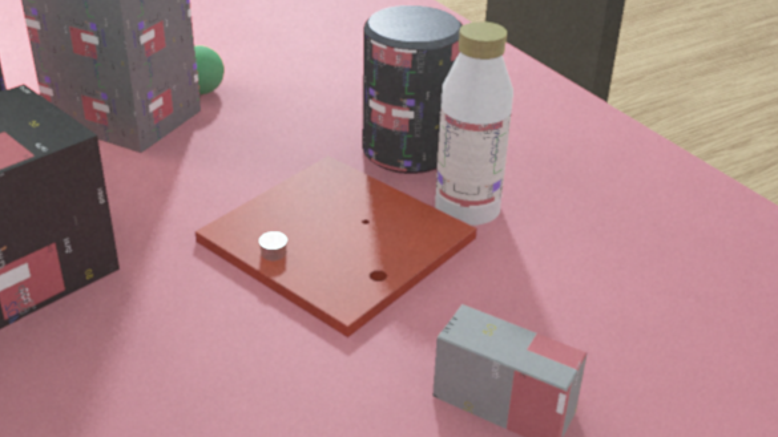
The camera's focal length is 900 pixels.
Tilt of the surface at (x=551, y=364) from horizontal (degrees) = 0
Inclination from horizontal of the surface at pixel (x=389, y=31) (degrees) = 2
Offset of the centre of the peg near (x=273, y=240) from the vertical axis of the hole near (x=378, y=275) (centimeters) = 7
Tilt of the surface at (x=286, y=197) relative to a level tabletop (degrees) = 0
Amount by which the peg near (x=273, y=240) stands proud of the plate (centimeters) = 1
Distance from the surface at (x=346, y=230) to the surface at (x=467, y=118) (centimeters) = 11
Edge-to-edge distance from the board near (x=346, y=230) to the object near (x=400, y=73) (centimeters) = 2
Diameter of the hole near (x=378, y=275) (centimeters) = 1
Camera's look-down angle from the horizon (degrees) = 36
